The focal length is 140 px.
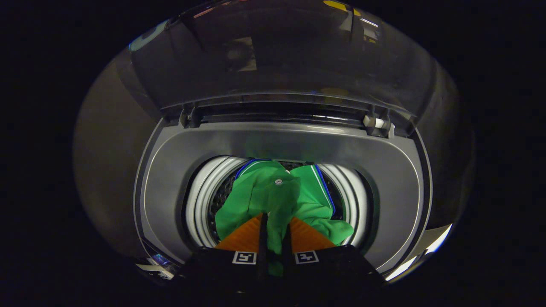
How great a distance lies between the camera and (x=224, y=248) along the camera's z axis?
0.224 ft

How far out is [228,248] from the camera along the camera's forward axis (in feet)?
0.23

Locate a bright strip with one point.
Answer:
(438,241)

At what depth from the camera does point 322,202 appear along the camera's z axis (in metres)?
0.14

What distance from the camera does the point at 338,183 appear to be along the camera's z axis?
15.8 centimetres

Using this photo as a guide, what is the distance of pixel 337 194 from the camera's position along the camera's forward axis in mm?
156

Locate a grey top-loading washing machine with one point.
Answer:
[170,171]

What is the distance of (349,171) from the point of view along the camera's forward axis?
158mm

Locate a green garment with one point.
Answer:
(273,193)

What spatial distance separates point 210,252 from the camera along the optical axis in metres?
0.06
